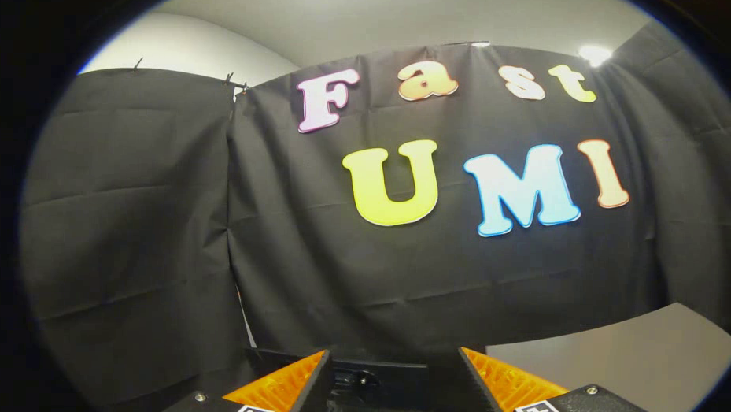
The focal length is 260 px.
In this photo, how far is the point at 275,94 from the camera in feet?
3.397

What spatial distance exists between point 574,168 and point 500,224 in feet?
1.210

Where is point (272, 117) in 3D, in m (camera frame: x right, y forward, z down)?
(-0.393, 0.979, -0.433)

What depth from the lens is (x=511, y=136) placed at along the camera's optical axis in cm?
76.4

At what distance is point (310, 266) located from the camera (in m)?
0.821

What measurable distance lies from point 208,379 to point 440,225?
0.982 m

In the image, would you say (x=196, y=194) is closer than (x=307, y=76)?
Yes

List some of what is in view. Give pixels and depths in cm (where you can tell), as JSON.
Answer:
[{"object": "pale tabletop", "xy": [635, 361]}, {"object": "black cloth wall", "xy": [281, 267], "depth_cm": 80.6}]

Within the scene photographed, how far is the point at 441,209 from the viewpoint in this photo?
31.65 inches

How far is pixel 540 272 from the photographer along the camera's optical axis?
651 mm

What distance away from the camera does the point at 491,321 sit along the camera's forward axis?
0.667 m

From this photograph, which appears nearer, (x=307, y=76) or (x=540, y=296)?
(x=540, y=296)

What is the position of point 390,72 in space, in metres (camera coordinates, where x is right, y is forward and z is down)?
(0.083, 0.967, -0.666)

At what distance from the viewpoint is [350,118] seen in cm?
94.8

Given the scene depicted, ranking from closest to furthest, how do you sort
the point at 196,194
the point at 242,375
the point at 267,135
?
the point at 242,375 < the point at 196,194 < the point at 267,135

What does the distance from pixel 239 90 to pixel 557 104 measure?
151.5 cm

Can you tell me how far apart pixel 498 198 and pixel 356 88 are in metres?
0.742

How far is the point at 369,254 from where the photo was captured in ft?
2.659
